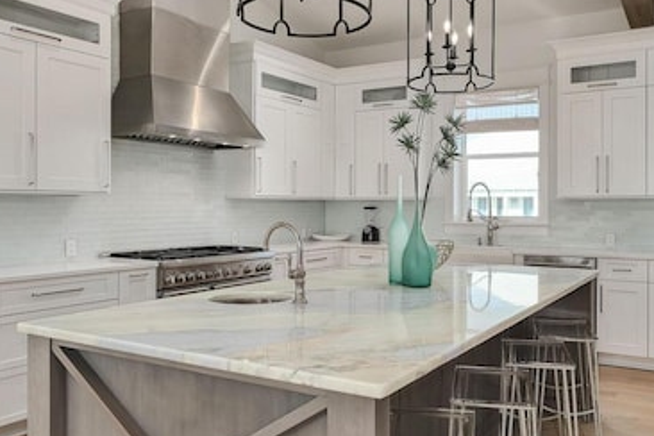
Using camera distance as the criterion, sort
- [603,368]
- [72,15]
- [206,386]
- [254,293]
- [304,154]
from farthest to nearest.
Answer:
[304,154], [603,368], [72,15], [254,293], [206,386]

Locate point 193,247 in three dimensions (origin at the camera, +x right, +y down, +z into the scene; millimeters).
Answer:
(-1103, 245, 5326)

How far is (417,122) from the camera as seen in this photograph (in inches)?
247

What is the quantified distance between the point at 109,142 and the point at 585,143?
12.4ft

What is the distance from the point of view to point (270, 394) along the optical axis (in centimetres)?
175

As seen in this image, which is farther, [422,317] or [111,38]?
[111,38]

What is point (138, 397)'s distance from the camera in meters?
2.02

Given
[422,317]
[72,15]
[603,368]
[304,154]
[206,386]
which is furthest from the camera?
[304,154]

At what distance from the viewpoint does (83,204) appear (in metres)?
4.52

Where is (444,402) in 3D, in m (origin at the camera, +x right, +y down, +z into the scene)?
(0.53, 0.83, 2.83)

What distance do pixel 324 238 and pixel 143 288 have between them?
263cm

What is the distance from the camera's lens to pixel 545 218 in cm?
578

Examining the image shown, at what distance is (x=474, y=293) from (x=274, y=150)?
11.1 feet

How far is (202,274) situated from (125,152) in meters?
1.11

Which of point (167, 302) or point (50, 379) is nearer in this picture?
point (50, 379)

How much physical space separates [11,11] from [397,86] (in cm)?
357

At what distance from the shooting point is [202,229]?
18.1 feet

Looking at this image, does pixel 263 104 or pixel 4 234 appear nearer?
pixel 4 234

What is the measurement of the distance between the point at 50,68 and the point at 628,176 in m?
4.36

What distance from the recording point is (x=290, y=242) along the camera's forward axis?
6.46 meters

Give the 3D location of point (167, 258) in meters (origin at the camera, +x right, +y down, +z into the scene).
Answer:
(-1.12, 0.28, 4.49)

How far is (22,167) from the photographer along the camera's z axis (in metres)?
3.81

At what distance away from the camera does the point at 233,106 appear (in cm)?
514
